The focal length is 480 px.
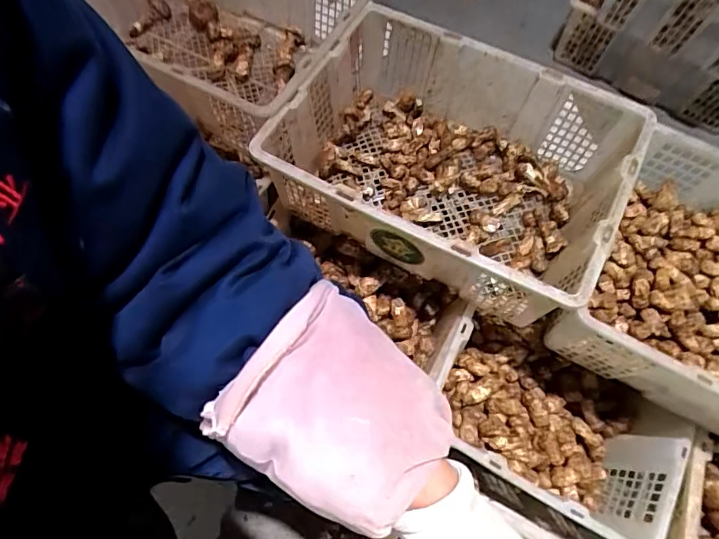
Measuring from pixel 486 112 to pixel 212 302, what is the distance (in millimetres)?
683

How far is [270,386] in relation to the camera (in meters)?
0.273

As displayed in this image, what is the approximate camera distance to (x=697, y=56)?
0.936 meters

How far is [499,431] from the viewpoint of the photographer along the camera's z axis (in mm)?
747

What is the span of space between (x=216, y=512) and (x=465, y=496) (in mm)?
616

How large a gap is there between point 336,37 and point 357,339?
585 millimetres

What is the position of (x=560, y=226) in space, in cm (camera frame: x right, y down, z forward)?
(32.4, -6.9, 78.0)

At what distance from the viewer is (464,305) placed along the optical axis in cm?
74.4

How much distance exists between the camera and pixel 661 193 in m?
0.744

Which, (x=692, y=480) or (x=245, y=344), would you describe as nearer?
(x=245, y=344)

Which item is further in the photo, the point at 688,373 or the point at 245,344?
the point at 688,373

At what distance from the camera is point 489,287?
25.88 inches

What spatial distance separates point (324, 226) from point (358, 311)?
0.485m

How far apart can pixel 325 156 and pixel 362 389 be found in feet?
1.943

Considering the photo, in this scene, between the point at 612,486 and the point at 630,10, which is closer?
the point at 612,486

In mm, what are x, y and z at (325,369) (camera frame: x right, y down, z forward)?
(-19, 56, 269)

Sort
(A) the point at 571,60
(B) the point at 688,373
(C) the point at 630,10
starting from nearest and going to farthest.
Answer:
(B) the point at 688,373 → (C) the point at 630,10 → (A) the point at 571,60

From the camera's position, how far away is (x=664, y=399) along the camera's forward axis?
2.238ft

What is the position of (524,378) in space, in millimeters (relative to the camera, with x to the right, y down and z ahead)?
(274, 181, 800)

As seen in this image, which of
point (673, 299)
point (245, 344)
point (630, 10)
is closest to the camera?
point (245, 344)

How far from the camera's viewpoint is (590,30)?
3.421ft

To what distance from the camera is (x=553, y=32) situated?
3.953 ft

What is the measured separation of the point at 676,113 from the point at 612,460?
0.803 metres
